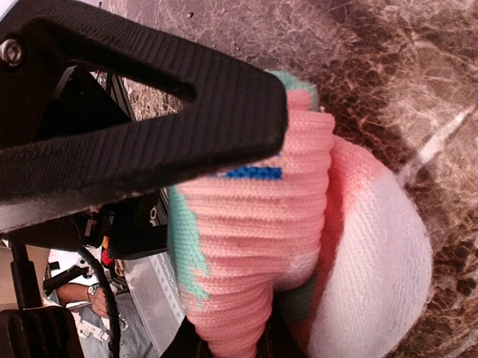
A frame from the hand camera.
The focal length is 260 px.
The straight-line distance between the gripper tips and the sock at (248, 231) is 5.5 centimetres.
